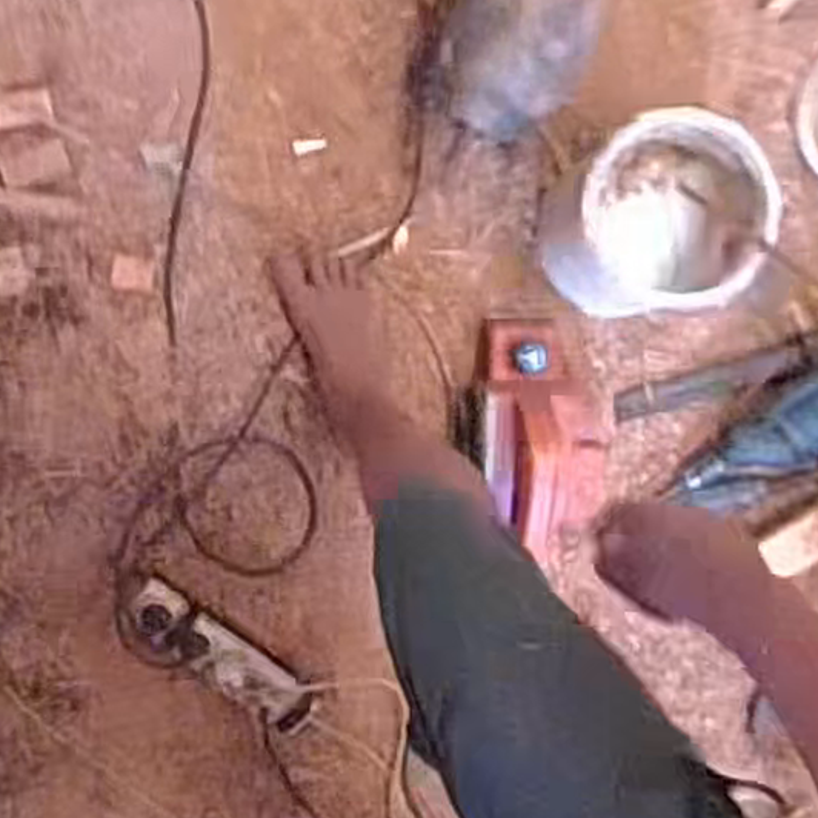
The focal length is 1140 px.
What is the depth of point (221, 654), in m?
1.294
